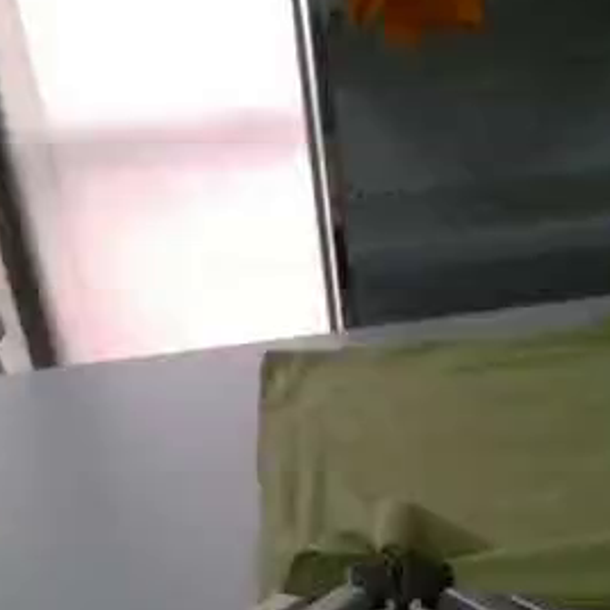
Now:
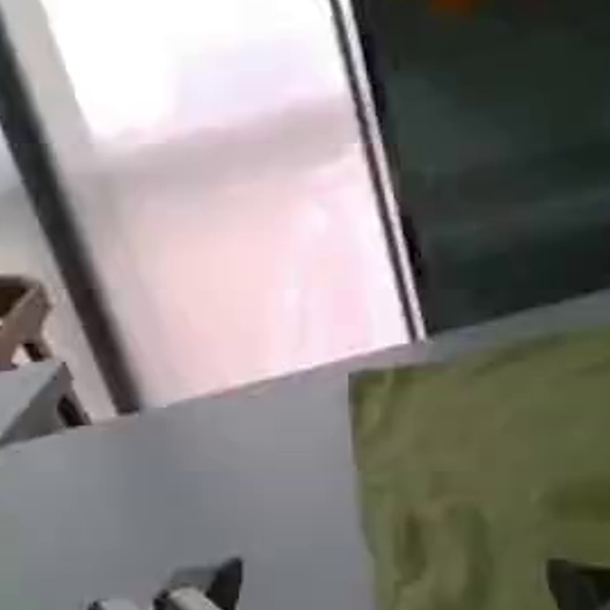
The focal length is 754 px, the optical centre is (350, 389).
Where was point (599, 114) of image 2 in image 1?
[528, 159]
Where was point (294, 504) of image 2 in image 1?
[201, 452]
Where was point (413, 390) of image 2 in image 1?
[317, 373]
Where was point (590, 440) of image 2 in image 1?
[452, 425]
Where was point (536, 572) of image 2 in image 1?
[387, 514]
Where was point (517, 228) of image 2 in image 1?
[438, 251]
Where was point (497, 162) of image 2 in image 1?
[431, 189]
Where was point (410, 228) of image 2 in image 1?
[341, 236]
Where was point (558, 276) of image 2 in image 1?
[475, 302]
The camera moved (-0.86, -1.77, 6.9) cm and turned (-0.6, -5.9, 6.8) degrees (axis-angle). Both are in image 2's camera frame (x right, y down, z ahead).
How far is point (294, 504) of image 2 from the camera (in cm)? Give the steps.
Same point in image 1: (201, 452)
Lens distortion: small
With the camera's turn undone = (201, 452) rotated by (0.6, 5.9, -6.8) degrees = (288, 456)
Parallax in y = 456 - 504 = -48 px
Pixels from centre = 456 - 389 = 67 px
Depth = (focal length * move down - pixels from centre * move ahead) / parallax = (754 * (-1.77) - 67 * 6.9) / (-48) = (-1334.58 - 462.3) / (-48) = -1796.88 / (-48) = 37.4 cm
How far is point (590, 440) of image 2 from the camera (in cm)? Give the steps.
Same point in image 1: (452, 425)
Lens distortion: small
With the camera's turn undone = (452, 425) rotated by (0.6, 5.9, -6.8) degrees = (535, 401)
Parallax in x = 535 - 590 = -55 px
Pixels from centre = 535 - 350 = 185 px
Depth = (focal length * move right - pixels from centre * move ahead) / parallax = (754 * (-0.86) - 185 * 6.9) / (-55) = (-648.44 - 1276.5) / (-55) = -1924.94 / (-55) = 35.0 cm
